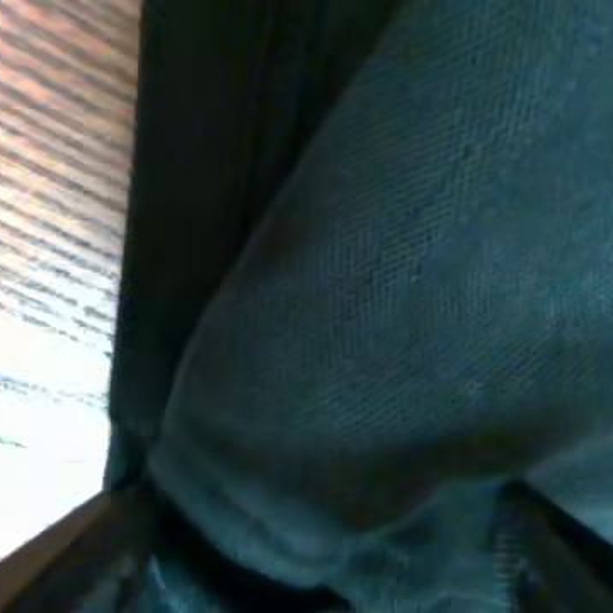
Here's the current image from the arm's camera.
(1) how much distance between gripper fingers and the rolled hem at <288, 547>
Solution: 12 millimetres.
